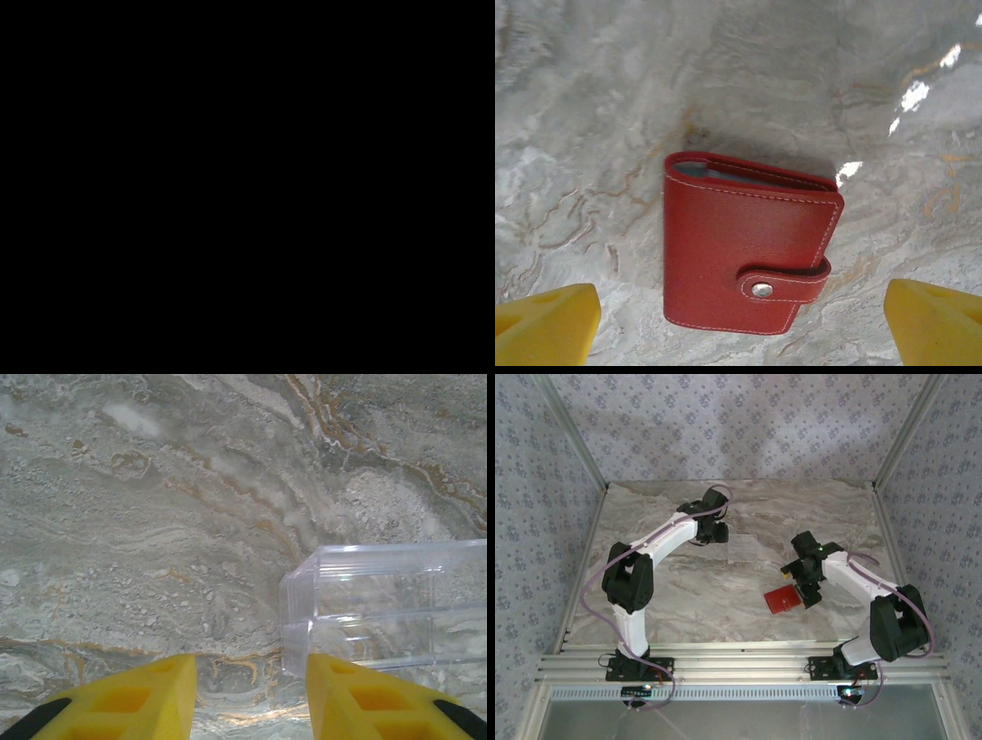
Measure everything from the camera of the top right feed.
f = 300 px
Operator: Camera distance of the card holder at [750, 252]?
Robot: 131 millimetres.
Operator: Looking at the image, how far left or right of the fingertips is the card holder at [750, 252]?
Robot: Right by 4 millimetres.
